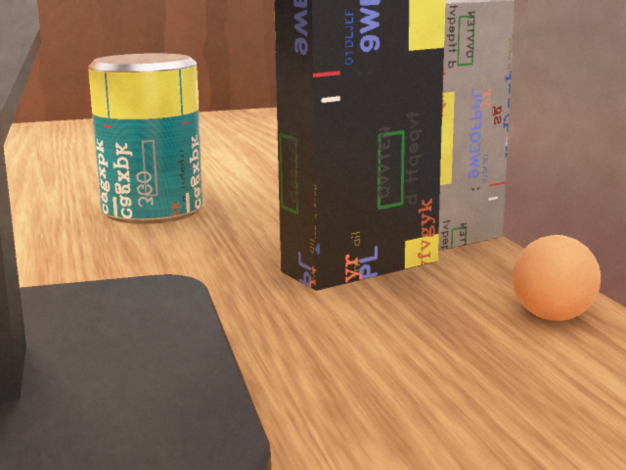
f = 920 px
Input: How far do you reckon the can located at (x=147, y=137) is from the ball located at (x=557, y=277)?
Output: ~30.1 centimeters
Input: How far do you reckon point (x=85, y=312) is from point (x=41, y=330)?
Output: ~2.7 centimeters
Input: How far do you reckon point (x=278, y=114) is from point (x=103, y=275)?
Output: ~14.1 centimeters
